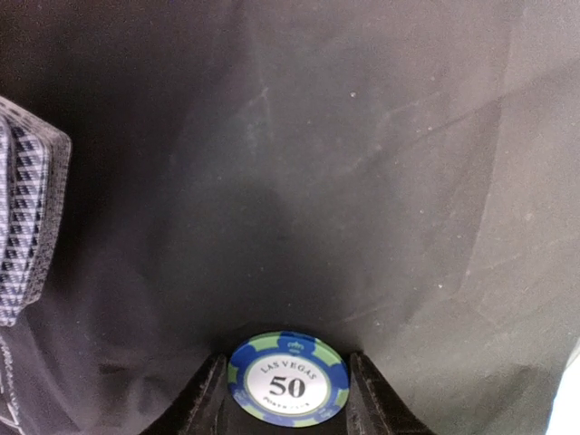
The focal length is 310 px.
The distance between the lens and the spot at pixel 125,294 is eight centimetres.
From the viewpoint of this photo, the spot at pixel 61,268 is eight centimetres away.
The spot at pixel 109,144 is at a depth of six centimetres.
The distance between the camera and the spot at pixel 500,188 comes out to seven centimetres.
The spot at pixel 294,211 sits seven centimetres from the camera.
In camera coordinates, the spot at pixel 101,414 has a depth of ten centimetres.
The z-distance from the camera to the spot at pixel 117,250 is seven centimetres.
